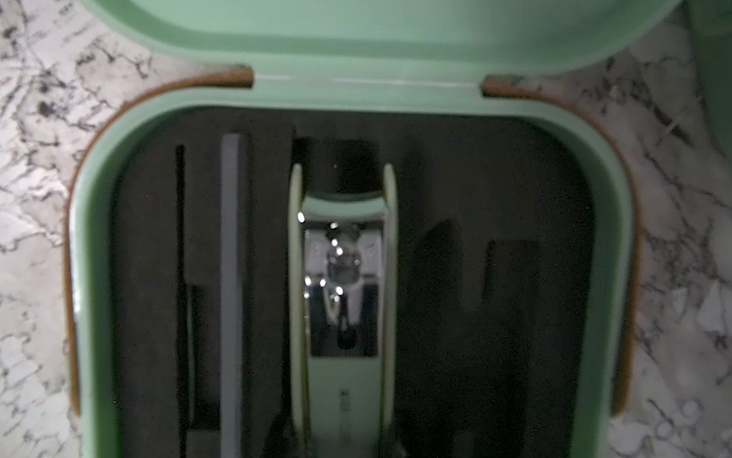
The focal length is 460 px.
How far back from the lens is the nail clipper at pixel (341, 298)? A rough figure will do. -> ~9 centimeters
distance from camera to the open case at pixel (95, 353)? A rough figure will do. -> ~10 centimeters
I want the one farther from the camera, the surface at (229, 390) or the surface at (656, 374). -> the surface at (656, 374)
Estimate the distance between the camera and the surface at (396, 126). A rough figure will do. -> ~9 centimeters
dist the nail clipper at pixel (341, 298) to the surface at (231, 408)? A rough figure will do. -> ~4 centimeters
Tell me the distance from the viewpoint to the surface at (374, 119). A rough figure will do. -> ~9 centimeters
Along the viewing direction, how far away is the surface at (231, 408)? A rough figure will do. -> ~10 centimeters
